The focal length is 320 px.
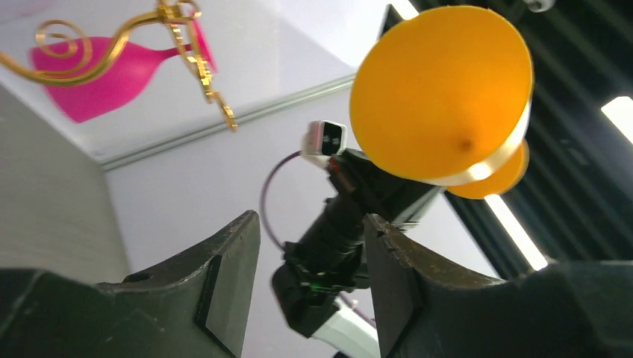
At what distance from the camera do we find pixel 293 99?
3.537 feet

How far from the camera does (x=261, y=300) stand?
857mm

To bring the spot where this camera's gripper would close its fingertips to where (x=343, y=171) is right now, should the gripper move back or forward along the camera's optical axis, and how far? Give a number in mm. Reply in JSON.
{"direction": "forward", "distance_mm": 188}

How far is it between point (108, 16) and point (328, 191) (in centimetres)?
68.1

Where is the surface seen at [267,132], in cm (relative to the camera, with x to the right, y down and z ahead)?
(-15.8, -15.9, 105.6)

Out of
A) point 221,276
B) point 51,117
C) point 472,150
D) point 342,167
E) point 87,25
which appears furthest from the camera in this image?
point 51,117

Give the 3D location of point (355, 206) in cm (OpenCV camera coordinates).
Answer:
(4.0, 2.5, 32.5)

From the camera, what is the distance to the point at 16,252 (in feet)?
1.503

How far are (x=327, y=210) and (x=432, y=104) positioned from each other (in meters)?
0.186

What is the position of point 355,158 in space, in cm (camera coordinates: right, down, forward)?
(4.2, -2.4, 34.1)

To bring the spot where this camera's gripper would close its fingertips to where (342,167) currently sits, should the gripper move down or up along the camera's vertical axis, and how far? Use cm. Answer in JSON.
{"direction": "up", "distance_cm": 3.2}

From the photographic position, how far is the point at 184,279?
7.2 centimetres

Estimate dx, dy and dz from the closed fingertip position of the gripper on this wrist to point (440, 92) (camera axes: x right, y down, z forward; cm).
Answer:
(8.4, -7.6, 6.2)

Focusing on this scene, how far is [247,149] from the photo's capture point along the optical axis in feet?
3.370

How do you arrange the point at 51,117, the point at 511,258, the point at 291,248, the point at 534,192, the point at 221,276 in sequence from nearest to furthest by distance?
the point at 221,276, the point at 291,248, the point at 51,117, the point at 534,192, the point at 511,258

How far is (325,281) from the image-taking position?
38.8cm

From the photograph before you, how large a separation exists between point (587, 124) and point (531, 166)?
39.2cm

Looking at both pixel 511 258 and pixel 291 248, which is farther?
pixel 511 258

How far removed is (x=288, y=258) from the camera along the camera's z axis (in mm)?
401

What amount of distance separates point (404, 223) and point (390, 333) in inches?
9.47

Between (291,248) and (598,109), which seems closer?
(291,248)

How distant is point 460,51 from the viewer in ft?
0.672

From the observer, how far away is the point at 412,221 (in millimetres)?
333

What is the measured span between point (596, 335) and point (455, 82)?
0.673 ft

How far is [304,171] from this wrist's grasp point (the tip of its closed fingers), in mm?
870

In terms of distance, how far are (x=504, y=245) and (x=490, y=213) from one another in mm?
250
